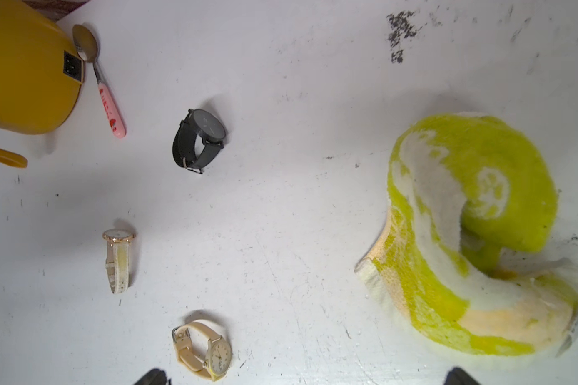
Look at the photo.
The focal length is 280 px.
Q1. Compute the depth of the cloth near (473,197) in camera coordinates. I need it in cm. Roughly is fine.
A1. 14 centimeters

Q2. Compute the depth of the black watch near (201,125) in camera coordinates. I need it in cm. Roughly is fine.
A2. 29 centimeters

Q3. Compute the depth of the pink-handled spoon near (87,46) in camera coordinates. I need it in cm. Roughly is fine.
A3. 39 centimeters

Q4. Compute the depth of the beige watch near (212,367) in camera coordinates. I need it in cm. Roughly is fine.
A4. 28 centimeters

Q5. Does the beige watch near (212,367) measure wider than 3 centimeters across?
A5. yes

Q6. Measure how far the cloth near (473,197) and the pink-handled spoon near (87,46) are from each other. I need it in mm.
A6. 515 millimeters

